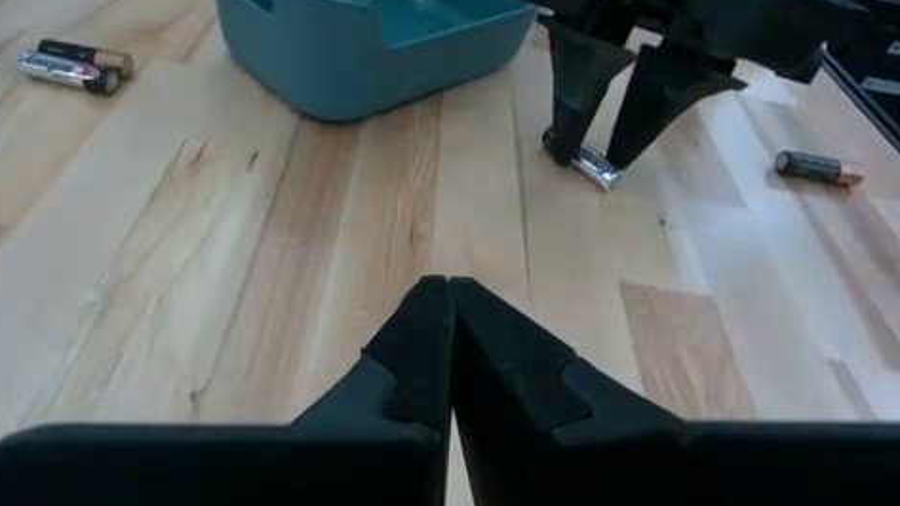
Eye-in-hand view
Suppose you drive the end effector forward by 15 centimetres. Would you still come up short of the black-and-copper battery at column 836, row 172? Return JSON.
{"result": true}
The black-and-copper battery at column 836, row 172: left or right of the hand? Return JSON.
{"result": "right"}
